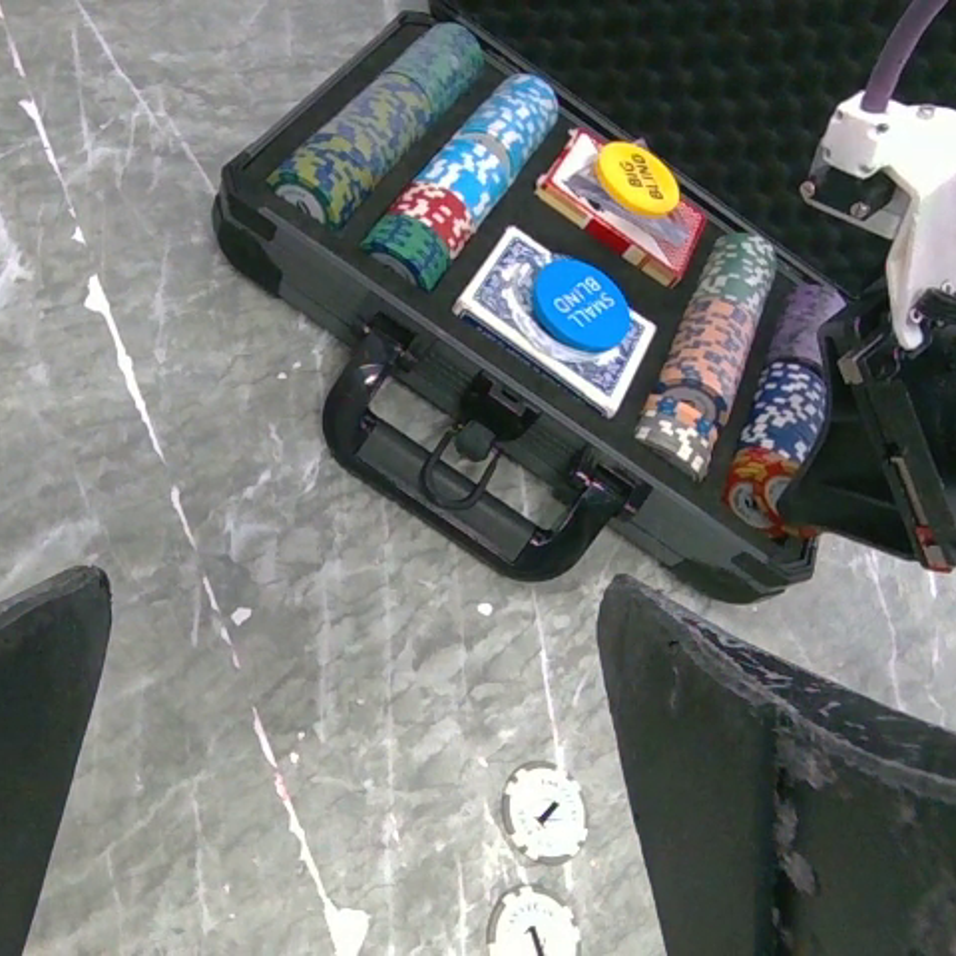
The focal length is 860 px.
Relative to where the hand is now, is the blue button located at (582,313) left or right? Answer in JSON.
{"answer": "right"}

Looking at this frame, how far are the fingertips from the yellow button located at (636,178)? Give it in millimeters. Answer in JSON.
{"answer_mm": 383}

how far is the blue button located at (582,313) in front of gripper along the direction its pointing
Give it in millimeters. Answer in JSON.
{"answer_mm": 230}

